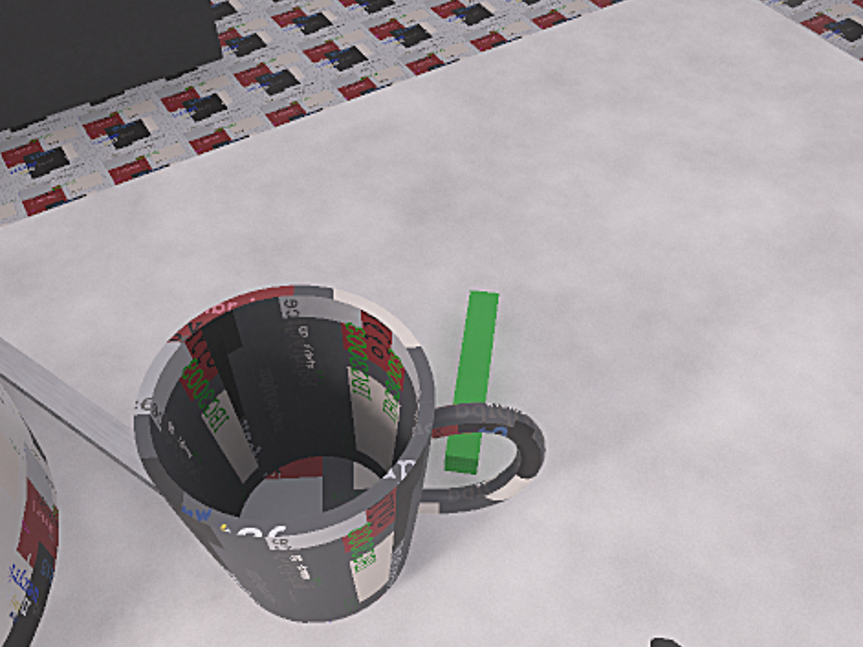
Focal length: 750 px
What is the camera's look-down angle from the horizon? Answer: 50 deg
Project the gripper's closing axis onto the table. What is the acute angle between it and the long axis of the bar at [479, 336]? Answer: 79 deg
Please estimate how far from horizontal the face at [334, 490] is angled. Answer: 0 deg
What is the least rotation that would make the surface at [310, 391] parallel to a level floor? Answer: 85 deg
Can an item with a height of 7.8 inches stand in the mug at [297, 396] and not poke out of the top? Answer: No
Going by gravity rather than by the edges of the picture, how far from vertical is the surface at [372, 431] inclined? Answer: 5 deg
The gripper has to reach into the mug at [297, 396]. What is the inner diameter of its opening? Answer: 3.2 inches
